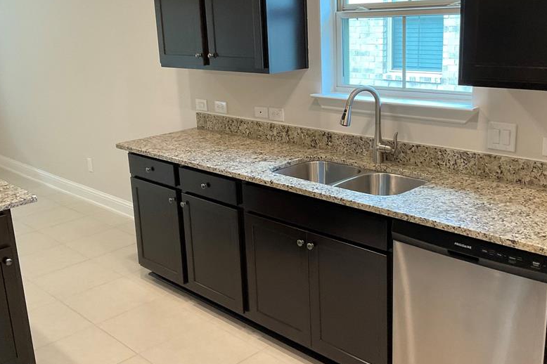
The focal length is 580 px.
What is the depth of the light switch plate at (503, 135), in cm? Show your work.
Edges: (501, 122), (501, 151)
True span ≈ 12.6 cm
Apparent span = 151 - 122 = 29 px
Depth = focal length × true span / apparent span = 580 × 12.6 / 29 = 252.0 cm
